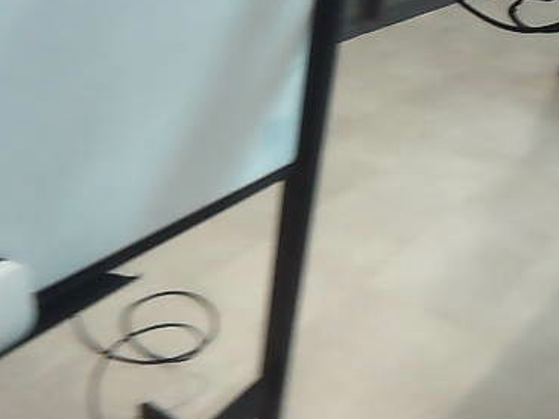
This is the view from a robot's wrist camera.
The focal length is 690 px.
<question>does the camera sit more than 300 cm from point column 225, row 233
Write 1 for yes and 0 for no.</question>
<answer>0</answer>
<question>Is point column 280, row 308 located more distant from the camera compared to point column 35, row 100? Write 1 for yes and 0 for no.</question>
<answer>1</answer>
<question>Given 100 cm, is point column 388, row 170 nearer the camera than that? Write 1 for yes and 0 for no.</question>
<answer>0</answer>
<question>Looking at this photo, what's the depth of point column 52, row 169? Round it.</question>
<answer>Its depth is about 50 cm.</answer>
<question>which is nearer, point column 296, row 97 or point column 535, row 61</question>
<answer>The nearer one is point column 296, row 97.</answer>
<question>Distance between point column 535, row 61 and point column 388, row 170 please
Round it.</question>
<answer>approx 174 cm</answer>
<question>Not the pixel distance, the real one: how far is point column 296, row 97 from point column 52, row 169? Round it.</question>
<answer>~32 cm</answer>
